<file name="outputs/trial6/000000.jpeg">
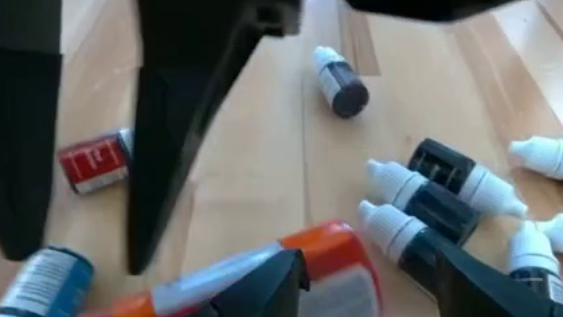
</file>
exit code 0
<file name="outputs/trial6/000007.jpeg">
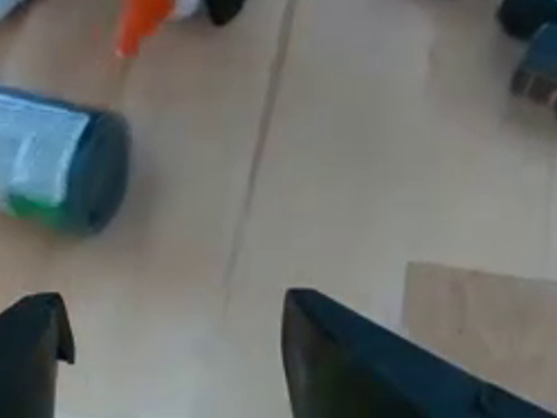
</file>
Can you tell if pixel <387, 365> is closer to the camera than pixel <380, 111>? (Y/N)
Y.
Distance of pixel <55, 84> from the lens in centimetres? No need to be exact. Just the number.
23
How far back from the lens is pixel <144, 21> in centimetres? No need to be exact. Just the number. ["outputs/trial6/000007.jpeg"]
22
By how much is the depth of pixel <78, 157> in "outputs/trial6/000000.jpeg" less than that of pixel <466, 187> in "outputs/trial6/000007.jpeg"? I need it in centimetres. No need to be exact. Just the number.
3
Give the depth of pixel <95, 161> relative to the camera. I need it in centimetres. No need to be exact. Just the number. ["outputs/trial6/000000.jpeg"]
17
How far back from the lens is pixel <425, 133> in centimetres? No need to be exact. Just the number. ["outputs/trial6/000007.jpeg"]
21
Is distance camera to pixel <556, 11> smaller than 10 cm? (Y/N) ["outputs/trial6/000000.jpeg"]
N.
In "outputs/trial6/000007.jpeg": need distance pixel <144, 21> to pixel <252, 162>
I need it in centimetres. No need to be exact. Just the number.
5
